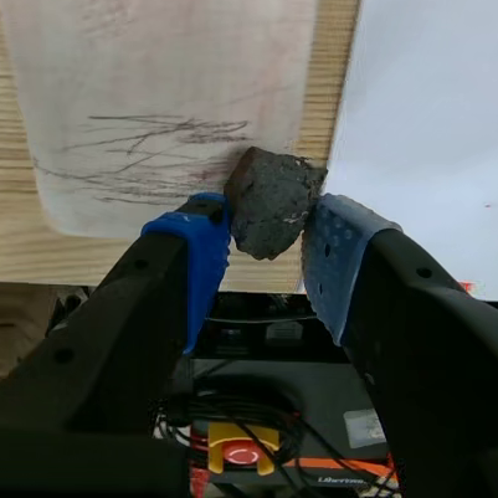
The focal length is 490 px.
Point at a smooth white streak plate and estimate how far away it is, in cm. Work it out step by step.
Position in the image: (145, 65)
Edge pixels: (14, 70), (307, 70)
Size in pixels = 307 − 14 = 293 px
True size ≈ 6.0 cm
Depth = focal length × true size ÷ size in pixels = 490 × 6.0 ÷ 293 = 10.0 cm
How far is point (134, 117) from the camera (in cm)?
10.5
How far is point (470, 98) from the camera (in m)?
0.115
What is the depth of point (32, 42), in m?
0.096
